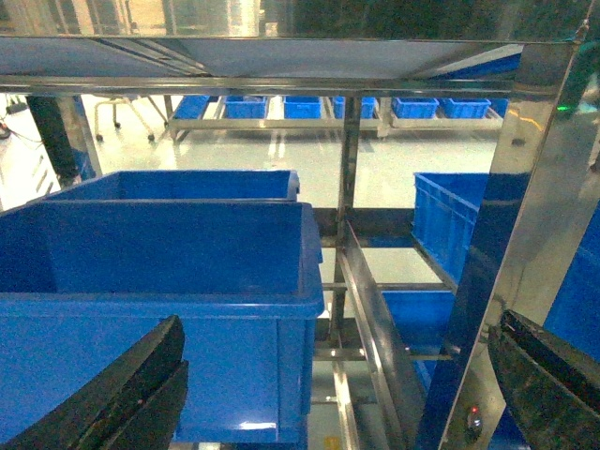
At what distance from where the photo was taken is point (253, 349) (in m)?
0.337

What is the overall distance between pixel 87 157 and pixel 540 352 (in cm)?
108.3

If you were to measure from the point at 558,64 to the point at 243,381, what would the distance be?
332mm

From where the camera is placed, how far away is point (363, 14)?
133 mm

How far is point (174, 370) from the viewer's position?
92 millimetres

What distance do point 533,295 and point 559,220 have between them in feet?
0.142

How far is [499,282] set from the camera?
0.219 m

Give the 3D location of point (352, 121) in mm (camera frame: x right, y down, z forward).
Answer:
(103, -264, 884)

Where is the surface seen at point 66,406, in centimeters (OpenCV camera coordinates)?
(-4.5, 3.2, 7.0)

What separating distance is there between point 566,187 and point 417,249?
0.783 m

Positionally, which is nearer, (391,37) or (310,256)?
(391,37)

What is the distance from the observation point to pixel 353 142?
2.968 ft

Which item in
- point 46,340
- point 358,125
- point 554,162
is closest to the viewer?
point 554,162

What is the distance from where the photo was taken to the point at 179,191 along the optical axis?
92.8 cm

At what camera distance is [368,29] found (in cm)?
13.6

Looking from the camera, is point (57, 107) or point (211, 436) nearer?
point (211, 436)

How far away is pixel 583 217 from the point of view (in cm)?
18.9

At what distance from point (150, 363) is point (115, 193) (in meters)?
0.924

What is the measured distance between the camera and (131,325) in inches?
12.26

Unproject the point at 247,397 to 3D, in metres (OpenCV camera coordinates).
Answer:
(-0.058, 0.156, 0.362)

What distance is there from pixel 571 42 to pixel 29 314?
37.7 cm

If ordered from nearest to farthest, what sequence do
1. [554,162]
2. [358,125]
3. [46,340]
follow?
[554,162], [46,340], [358,125]

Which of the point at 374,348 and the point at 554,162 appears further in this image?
the point at 374,348
